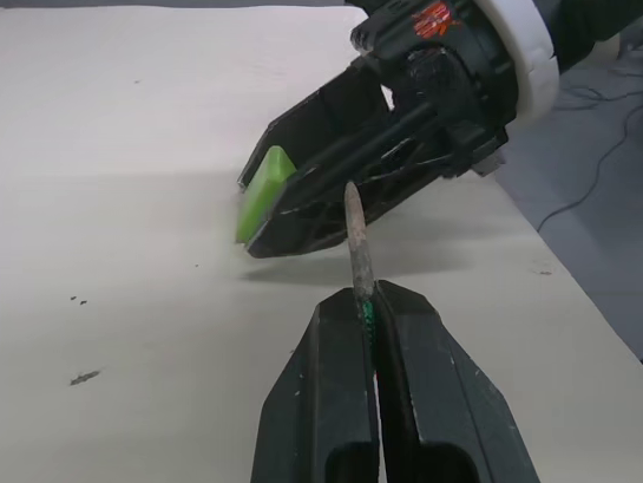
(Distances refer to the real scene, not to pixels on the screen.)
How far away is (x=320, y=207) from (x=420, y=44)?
58 mm

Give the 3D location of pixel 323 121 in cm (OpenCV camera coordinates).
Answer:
(0.1, -4.9, 19.2)

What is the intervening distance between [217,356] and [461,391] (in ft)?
0.297

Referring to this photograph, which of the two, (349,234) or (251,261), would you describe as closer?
(349,234)

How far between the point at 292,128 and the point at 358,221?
0.085m

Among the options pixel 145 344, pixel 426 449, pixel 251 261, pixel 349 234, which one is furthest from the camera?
pixel 251 261

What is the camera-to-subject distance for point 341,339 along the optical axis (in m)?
0.072

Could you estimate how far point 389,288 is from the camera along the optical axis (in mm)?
89

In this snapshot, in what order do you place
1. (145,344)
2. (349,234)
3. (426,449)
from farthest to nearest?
(145,344)
(349,234)
(426,449)

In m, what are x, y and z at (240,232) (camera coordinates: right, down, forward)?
(-0.032, -0.004, 0.183)

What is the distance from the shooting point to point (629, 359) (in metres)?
0.139

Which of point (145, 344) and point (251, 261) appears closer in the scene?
point (145, 344)

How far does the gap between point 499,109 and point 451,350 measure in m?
0.105

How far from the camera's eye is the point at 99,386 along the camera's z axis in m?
0.130

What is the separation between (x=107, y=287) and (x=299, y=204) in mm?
74

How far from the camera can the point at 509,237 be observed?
18.9cm

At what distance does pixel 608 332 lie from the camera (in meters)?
0.149

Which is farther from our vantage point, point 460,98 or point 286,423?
point 460,98

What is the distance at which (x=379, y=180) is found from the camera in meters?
0.146

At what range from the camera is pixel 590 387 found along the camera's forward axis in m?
0.131

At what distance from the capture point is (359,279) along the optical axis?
99mm

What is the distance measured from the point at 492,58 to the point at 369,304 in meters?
0.094

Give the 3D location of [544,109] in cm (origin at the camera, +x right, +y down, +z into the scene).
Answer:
(7.3, -4.3, 15.2)
